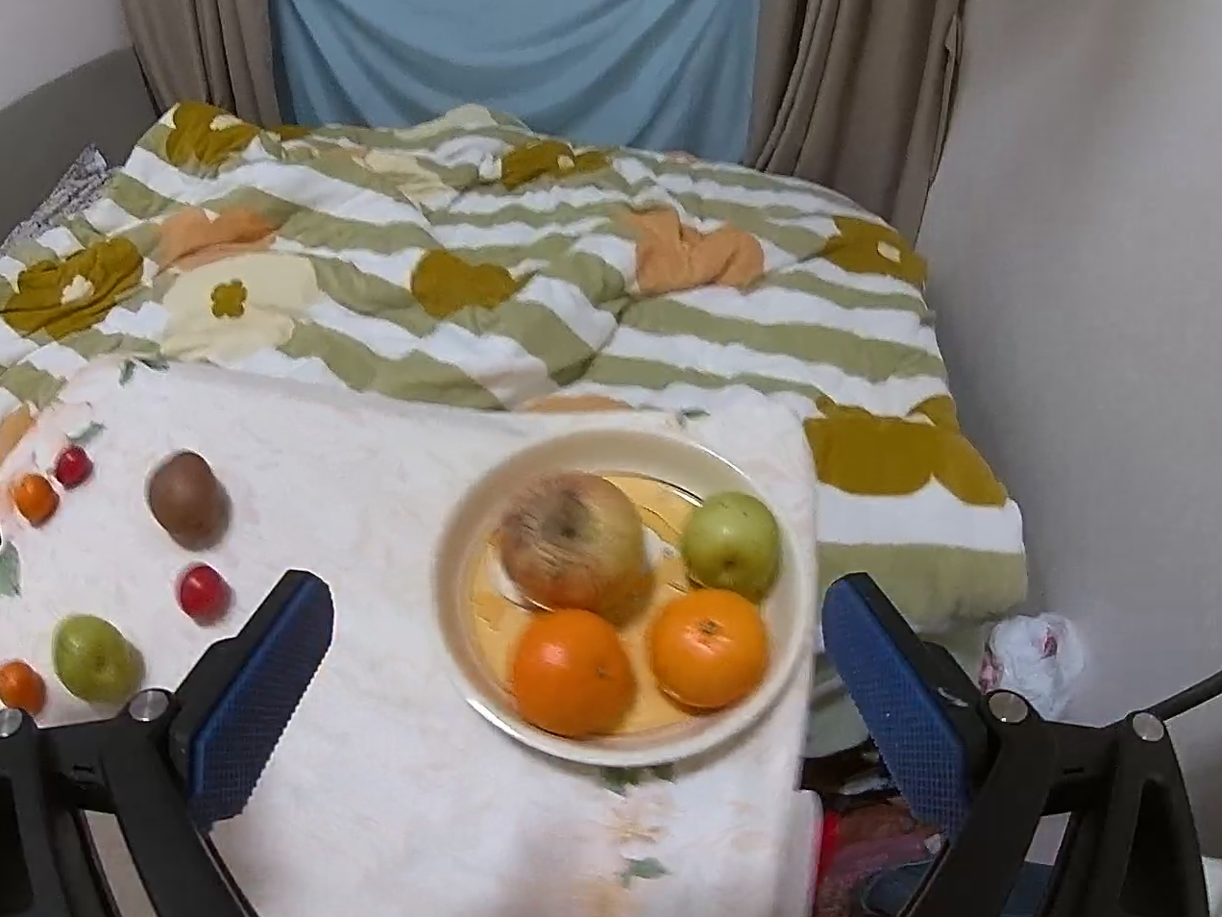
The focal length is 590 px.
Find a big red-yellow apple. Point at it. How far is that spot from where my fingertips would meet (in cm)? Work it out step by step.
Where the fingertips would meet: at (577, 576), depth ≈ 12.9 cm
Big red-yellow apple: at (573, 541), depth ≈ 26.9 cm
Forward = object depth − fingertip depth = 26.9 − 12.9 = 14.0 cm
Right of the fingertips ≈ -0.1 cm
Down from the fingertips ≈ 2.2 cm
Straight-line distance = √(forward² + right² + down²) = √(14.0² + (-0.1)² + 2.2²) = 14.2 cm
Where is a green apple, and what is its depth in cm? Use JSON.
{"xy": [733, 541], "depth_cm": 28.5}
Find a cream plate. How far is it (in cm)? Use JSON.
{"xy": [458, 607], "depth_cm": 29.6}
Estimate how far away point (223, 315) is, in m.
0.77
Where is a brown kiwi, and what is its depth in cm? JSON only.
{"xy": [187, 493], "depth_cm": 31.2}
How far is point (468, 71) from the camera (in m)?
1.36
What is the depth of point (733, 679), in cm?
23.9
